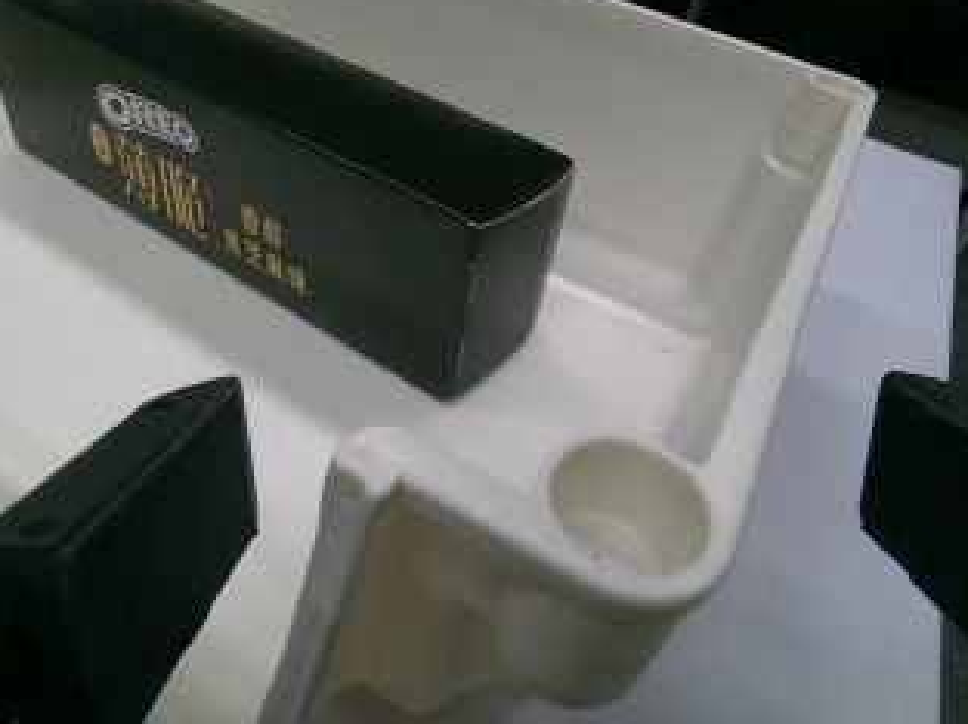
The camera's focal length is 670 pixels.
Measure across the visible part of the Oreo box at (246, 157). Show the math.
Physical size ≈ 6.9 cm
Opposite edges: (204, 257), (296, 41)
Size in the image = √((296 − 204)² + (257 − 41)²) = 235 px
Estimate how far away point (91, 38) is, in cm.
18.0
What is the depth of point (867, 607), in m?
0.159
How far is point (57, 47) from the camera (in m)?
0.190
